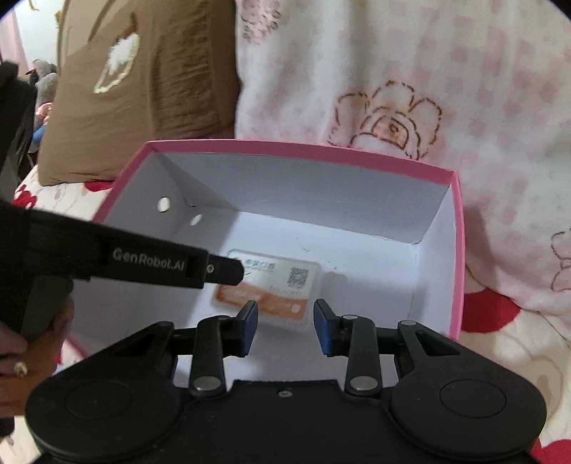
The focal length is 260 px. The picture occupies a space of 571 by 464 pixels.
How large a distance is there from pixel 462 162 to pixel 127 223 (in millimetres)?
317

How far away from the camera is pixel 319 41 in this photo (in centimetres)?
17.7

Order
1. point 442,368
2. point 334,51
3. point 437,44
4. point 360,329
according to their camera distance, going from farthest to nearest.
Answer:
point 334,51 > point 437,44 > point 360,329 > point 442,368

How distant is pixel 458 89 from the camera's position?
0.146m

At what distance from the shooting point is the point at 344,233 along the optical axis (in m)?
0.267

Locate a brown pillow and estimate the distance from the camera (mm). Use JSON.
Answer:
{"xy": [143, 89], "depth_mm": 269}

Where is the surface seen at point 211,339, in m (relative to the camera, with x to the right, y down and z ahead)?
(-0.023, 0.029, 0.077)

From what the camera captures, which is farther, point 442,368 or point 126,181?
point 126,181

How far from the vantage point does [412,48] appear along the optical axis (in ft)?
0.477

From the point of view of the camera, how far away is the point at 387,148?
0.205 m

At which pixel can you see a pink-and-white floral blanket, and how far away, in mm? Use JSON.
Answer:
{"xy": [393, 89], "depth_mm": 177}

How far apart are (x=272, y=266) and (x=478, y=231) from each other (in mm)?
190

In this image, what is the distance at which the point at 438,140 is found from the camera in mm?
179

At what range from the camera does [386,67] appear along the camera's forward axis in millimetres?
168

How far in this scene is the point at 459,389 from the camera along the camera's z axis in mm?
47

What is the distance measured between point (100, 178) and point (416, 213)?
0.492 meters

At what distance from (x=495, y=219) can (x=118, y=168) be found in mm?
499

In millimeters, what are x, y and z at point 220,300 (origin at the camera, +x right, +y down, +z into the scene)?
(-55, 46, 221)

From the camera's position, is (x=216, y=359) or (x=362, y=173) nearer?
(x=216, y=359)
